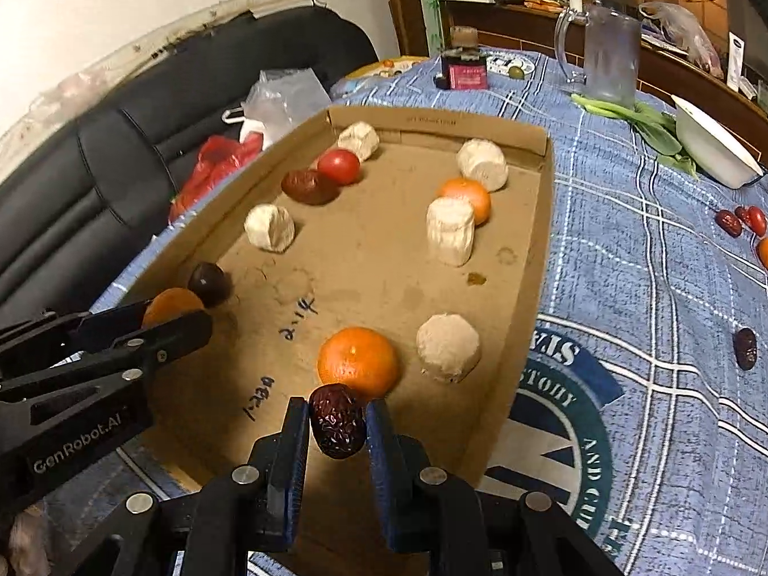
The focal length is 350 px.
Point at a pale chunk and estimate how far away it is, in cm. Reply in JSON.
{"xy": [448, 349], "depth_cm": 14.1}
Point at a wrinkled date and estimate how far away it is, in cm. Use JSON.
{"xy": [337, 429], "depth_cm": 11.2}
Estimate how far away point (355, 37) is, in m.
0.975
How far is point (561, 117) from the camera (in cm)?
27.5
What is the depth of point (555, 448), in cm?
12.1
